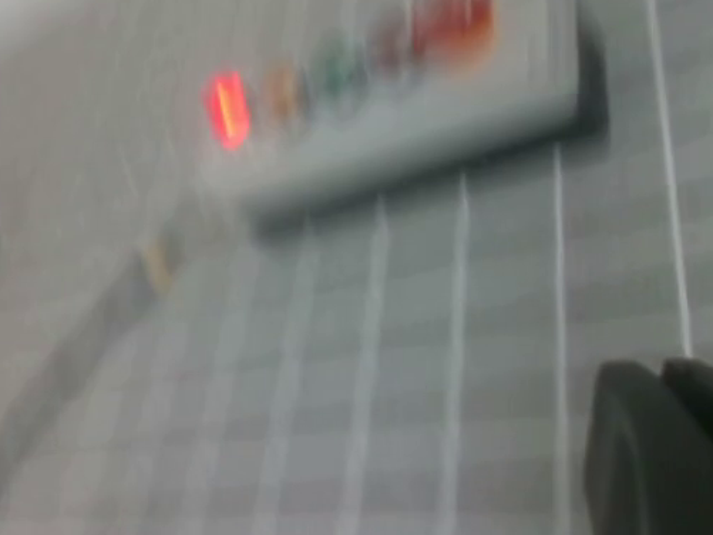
Locate the lit button switch with one point. Answer: column 224, row 108
Looking at this photo, what's the depth of the point at column 437, row 441 in millimetres? Answer: 365
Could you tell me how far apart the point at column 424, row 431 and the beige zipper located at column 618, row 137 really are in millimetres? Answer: not in the image
Locate the box and estimate the distance from the camera (millimetres). Answer: column 449, row 111, 388 mm
